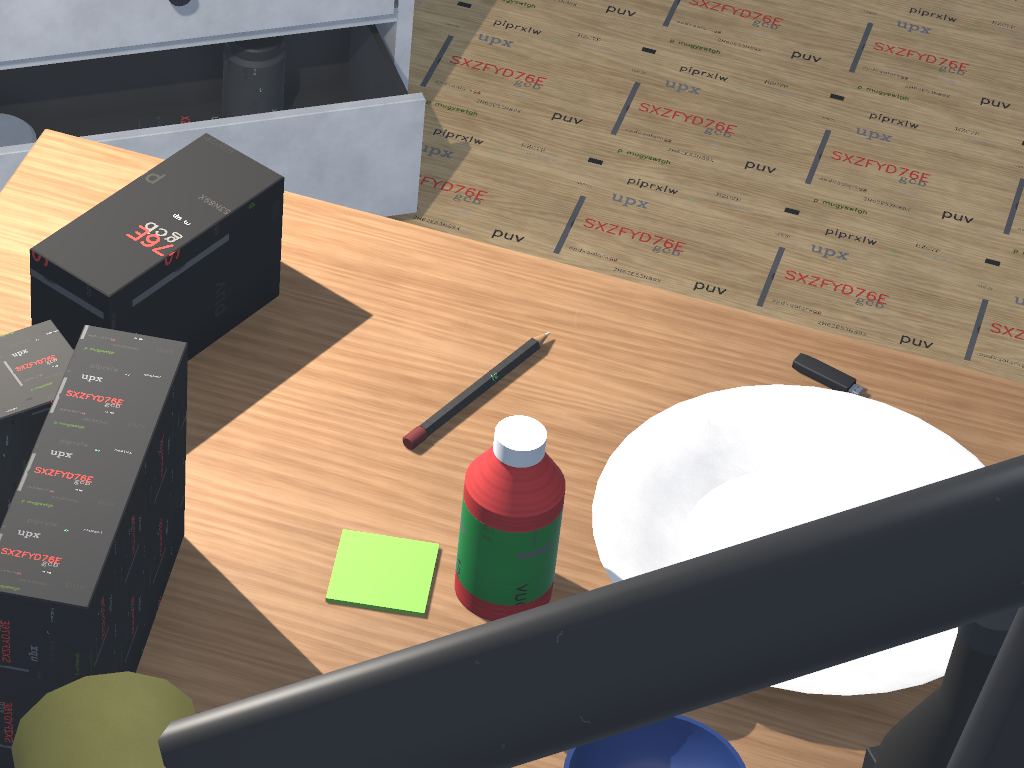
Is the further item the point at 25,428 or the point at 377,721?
the point at 25,428

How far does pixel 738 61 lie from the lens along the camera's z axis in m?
3.636

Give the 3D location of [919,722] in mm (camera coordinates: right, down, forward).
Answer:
(199, 166, 1571)

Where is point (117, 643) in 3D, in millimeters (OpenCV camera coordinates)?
(-218, 143, 1773)

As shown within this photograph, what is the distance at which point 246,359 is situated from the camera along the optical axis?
6.752ft

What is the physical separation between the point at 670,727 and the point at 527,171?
168.4 cm

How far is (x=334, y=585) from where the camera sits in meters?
1.910

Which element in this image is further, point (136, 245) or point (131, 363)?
point (136, 245)

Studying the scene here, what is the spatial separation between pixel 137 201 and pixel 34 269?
8.1 cm

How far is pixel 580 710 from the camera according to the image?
1.130m

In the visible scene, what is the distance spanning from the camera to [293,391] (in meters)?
2.039

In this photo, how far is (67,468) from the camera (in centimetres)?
174.7

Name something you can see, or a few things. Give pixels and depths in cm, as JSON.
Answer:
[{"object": "bottle", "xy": [510, 523], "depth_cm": 184.9}, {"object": "pencil", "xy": [473, 392], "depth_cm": 203.9}]

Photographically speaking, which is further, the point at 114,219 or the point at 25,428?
the point at 114,219

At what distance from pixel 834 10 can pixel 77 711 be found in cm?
269.7

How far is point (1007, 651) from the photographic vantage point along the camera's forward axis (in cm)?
121.2

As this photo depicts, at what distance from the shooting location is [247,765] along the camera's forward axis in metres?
1.124

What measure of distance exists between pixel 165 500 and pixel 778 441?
41.0 centimetres
